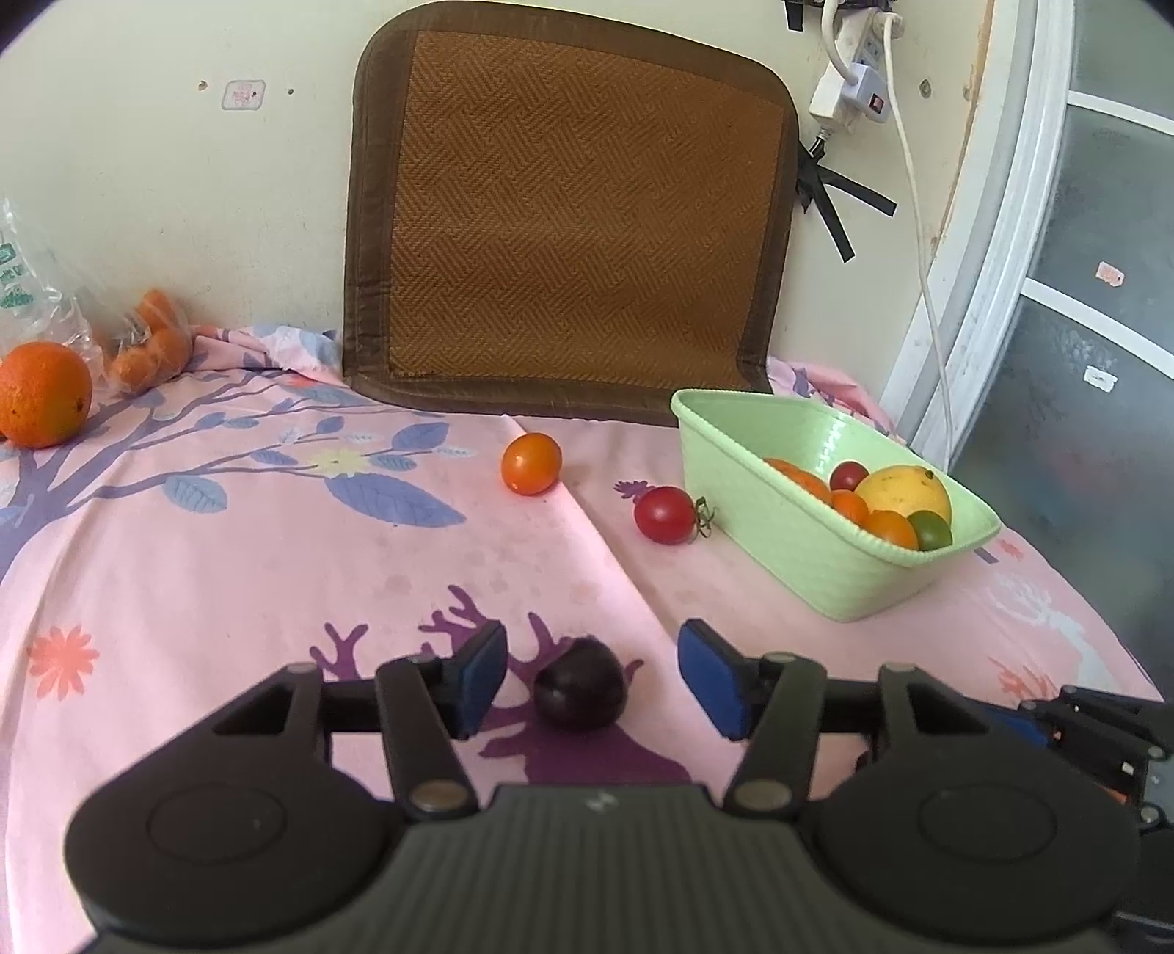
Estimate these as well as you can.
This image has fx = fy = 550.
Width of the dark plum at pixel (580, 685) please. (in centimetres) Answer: 2.9 centimetres
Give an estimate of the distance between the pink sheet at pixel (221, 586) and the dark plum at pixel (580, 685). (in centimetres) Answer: 13.5 centimetres
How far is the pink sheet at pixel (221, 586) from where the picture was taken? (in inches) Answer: 6.4 inches
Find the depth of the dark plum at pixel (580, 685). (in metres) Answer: 0.151 metres
